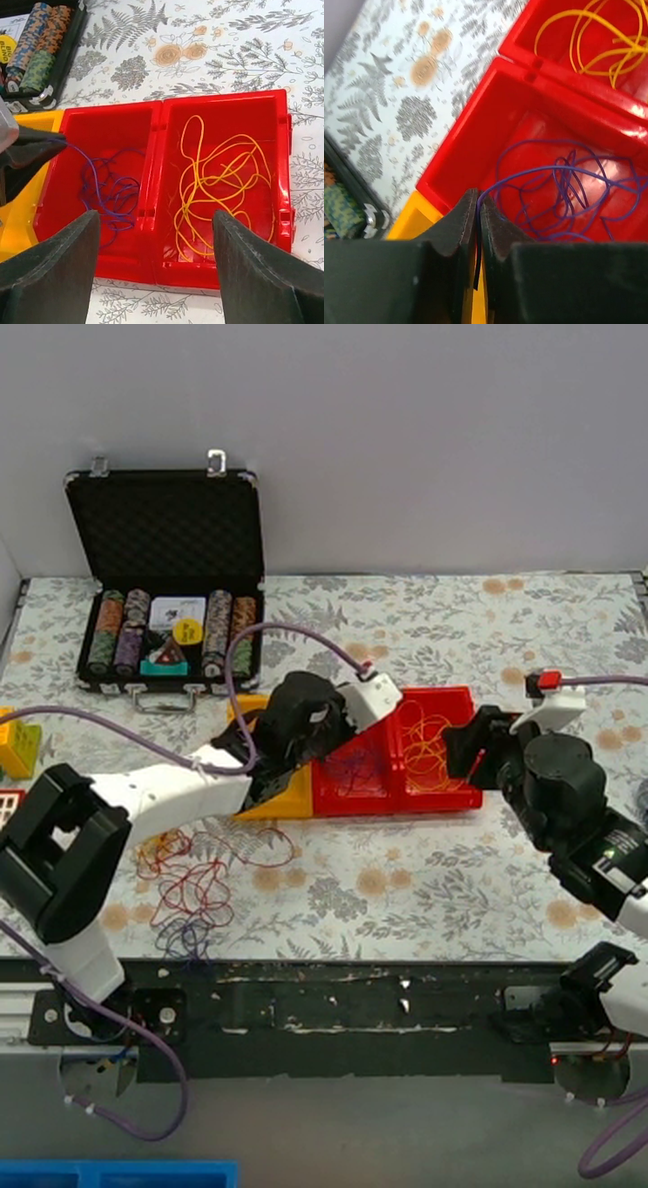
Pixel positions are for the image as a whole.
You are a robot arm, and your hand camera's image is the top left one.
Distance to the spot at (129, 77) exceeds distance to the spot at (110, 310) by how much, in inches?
5.6
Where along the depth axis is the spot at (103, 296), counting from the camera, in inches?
14.3
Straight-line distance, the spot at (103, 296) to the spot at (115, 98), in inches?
10.4
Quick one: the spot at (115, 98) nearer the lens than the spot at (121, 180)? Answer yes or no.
no
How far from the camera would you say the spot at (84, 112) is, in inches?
15.1
